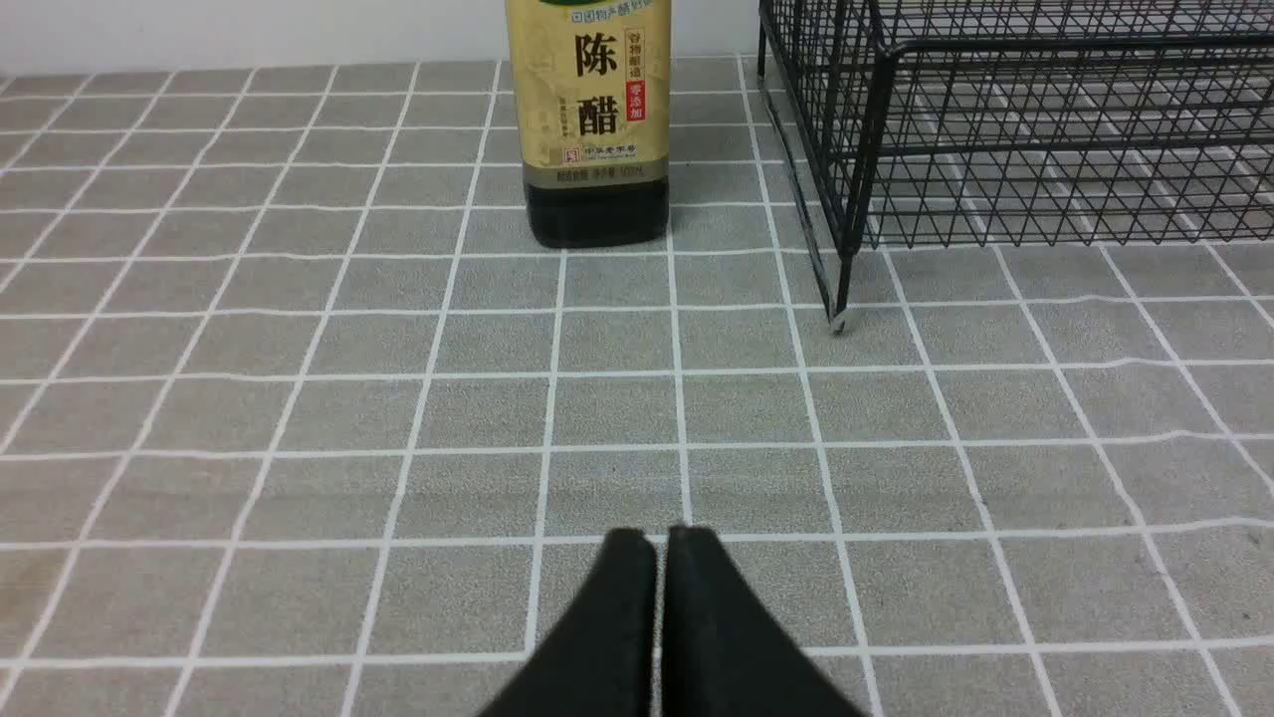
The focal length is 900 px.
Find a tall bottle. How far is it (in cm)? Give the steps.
Position in the image: (590, 46)
Opposite edges: (519, 123), (668, 123)
Size in pixels = 668 - 519 = 149 px
Physical size ~ 6.1 cm
Depth = focal length * physical size / size in pixels = 900 * 6.1 / 149 = 36.8 cm
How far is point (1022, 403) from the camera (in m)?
0.336
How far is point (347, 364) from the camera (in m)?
0.352
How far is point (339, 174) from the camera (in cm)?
45.8
